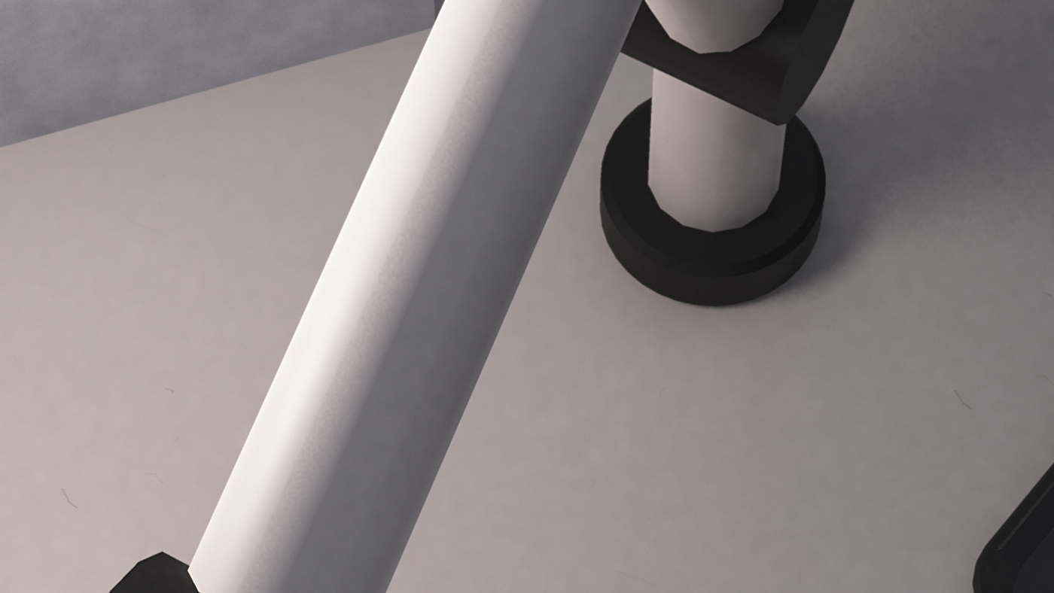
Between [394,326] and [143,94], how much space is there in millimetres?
537

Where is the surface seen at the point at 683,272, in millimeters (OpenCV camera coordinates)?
(69, -11, 1429)

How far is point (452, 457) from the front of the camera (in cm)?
142.3

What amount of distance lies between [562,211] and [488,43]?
0.467m

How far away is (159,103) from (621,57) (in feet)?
0.708

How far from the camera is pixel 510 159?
100.8cm

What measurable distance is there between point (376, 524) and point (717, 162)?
1.439ft

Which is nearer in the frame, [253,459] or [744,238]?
[253,459]

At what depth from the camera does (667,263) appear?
1.430 metres

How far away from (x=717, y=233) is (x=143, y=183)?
266 mm

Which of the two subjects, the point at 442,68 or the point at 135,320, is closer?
the point at 442,68

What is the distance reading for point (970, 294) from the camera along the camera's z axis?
4.784 feet

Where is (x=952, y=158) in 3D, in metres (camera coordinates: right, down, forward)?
(0.195, -0.063, 1.491)

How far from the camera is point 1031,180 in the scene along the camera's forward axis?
1.486m

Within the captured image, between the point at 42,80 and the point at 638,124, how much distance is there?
26.8cm

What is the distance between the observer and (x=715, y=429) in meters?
1.428

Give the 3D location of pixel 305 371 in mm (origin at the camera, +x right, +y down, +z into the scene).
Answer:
(-67, 23, 990)

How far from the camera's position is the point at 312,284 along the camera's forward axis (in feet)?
4.802

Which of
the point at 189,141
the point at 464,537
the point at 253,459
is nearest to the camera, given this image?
the point at 253,459

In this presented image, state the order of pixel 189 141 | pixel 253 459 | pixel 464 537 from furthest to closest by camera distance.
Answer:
pixel 189 141, pixel 464 537, pixel 253 459

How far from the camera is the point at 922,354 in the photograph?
144.4 cm

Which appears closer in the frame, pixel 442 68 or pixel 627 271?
pixel 442 68

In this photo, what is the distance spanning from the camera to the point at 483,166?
1.004 metres
